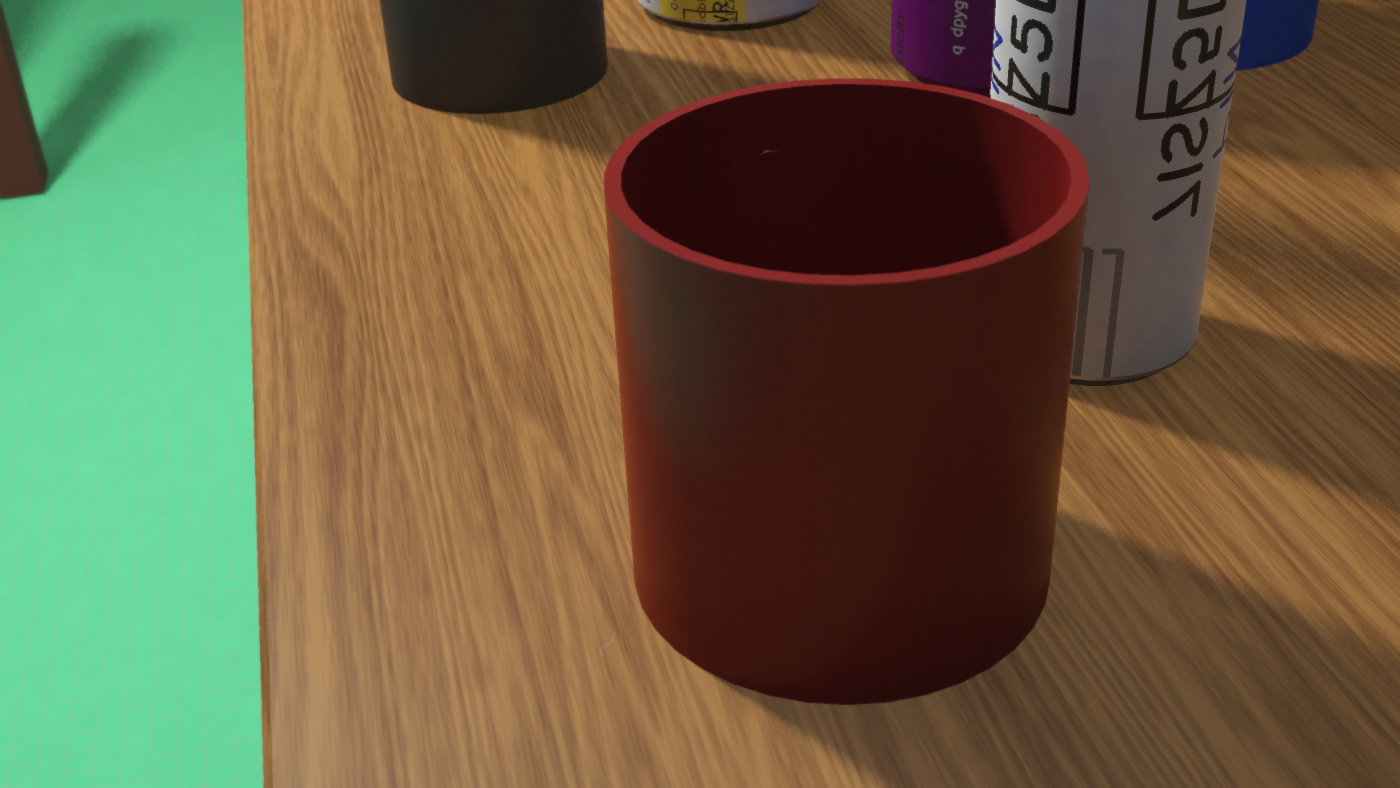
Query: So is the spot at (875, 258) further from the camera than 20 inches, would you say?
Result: no
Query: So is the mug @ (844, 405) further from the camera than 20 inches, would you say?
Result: no
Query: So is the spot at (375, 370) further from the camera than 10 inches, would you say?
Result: yes
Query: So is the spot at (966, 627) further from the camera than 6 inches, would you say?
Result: yes
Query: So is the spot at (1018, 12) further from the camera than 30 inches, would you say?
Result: no
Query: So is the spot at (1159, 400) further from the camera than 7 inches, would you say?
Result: yes
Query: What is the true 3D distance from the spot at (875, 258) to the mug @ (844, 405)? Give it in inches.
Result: 3.3 inches
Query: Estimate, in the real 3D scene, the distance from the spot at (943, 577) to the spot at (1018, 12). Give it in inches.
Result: 5.2 inches
